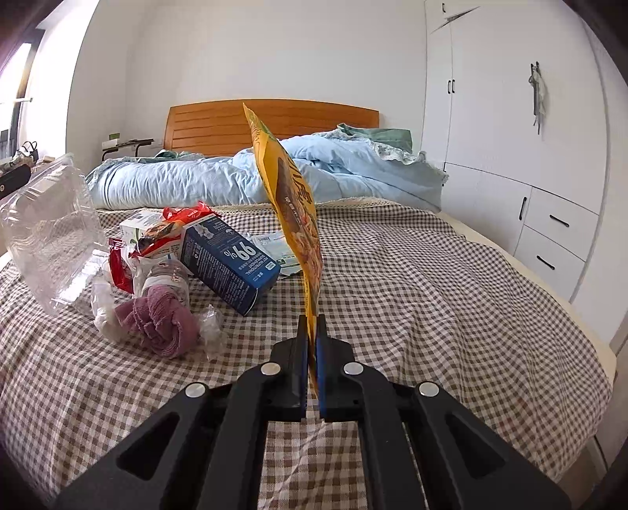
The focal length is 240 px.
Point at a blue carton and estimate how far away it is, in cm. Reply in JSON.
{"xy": [232, 259], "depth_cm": 28.2}
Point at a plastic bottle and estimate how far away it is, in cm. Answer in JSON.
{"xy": [165, 275], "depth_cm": 25.8}
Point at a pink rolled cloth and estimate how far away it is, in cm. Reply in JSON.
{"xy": [161, 322], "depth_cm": 19.5}
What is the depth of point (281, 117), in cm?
165.3
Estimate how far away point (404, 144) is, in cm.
73.8
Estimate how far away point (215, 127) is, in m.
1.60
